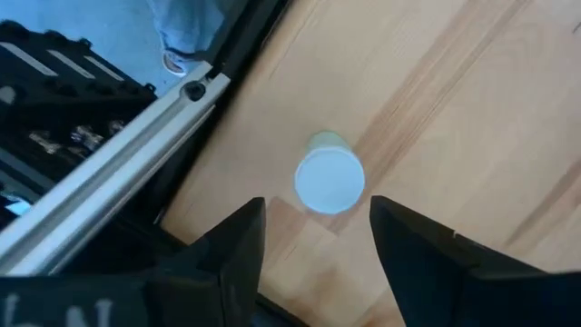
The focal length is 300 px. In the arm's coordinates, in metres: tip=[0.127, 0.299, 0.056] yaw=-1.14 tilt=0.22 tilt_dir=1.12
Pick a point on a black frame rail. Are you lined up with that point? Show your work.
Black frame rail: pixel (179, 162)
Where the gripper would land: (318, 208)
Error right in the picture ≈ -0.089 m
Error up in the picture ≈ 0.003 m
Picture right, in the arm's axes = (cos(yaw), sin(yaw)) = (cos(-1.14), sin(-1.14)) = (0.418, -0.909)
Picture up, in the arm's axes = (-sin(yaw), cos(yaw)) = (0.909, 0.418)
Move = error right × picture right + error up × picture up = -0.089 × (0.418, -0.909) + 0.003 × (0.909, 0.418) = (-0.034, 0.082) m
Goal = tip + move = (0.127, 0.299) + (-0.034, 0.082) = (0.093, 0.381) m
Distance to move = √((-0.034)² + 0.082²) = 0.089 m
Lined up (within 0.02 m)? 0.089 ≥ 0.02, so no
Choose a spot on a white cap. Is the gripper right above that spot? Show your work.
White cap: pixel (329, 178)
Where the gripper would land: (318, 208)
Error right in the picture ≈ 0.004 m
Error up in the picture ≈ 0.011 m
Picture right, in the arm's axes = (cos(yaw), sin(yaw)) = (cos(-1.14), sin(-1.14)) = (0.418, -0.909)
Picture up, in the arm's axes = (-sin(yaw), cos(yaw)) = (0.909, 0.418)
Move = error right × picture right + error up × picture up = 0.004 × (0.418, -0.909) + 0.011 × (0.909, 0.418) = (0.012, 0.001) m
Goal = tip + move = (0.127, 0.299) + (0.012, 0.001) = (0.139, 0.300) m
Distance to move = √(0.012² + 0.001²) = 0.012 m
Lined up (within 0.02 m)? 0.012 < 0.02, so yes
